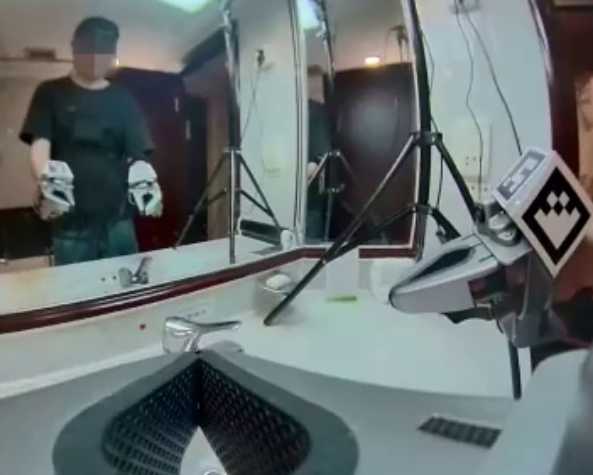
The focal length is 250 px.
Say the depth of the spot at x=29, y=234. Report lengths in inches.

47.5 inches

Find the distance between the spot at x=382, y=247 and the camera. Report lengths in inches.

31.2 inches

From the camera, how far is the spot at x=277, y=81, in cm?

101.3 centimetres

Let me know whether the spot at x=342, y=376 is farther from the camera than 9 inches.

yes

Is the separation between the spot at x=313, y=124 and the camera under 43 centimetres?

no

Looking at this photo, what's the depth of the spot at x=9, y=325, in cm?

20.0 centimetres

